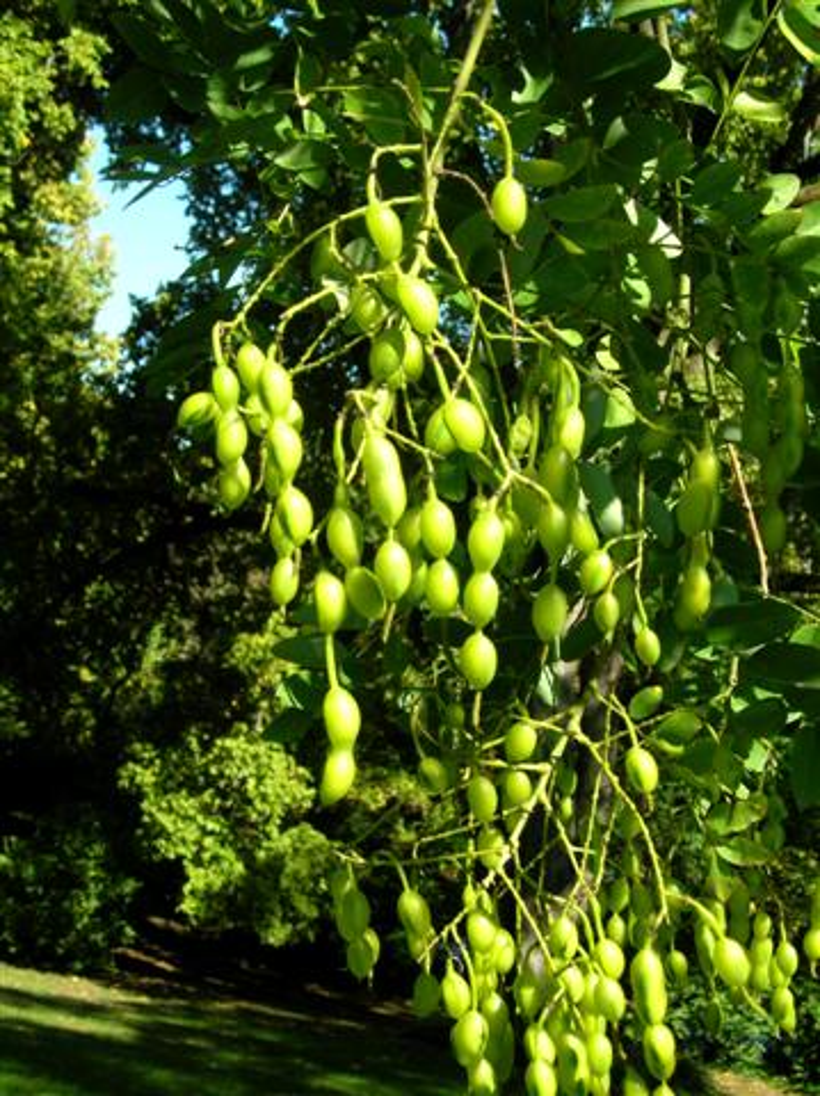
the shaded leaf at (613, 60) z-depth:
572 mm
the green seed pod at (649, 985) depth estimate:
565 mm
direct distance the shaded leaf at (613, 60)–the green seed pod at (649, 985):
233 mm
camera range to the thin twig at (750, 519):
598 mm
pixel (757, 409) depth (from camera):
554 mm
